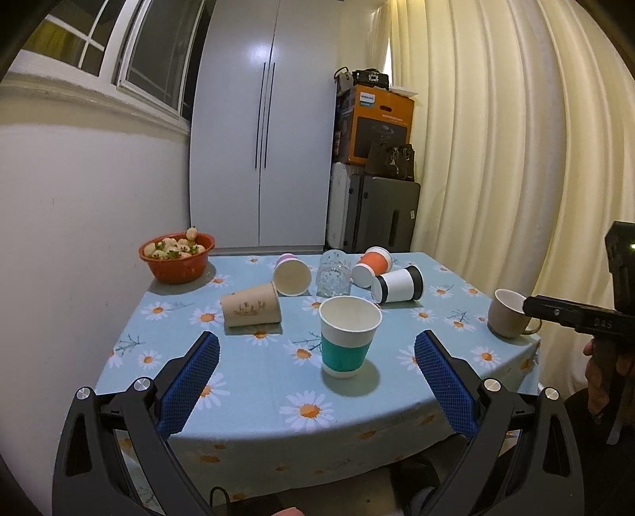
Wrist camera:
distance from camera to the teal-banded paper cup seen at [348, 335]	10.0in
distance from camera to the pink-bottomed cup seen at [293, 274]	18.5in
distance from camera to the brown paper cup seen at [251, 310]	13.9in
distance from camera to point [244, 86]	50.4in
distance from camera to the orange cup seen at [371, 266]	20.5in
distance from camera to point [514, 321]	13.3in
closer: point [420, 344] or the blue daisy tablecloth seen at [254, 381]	point [420, 344]
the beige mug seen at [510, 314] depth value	13.4in
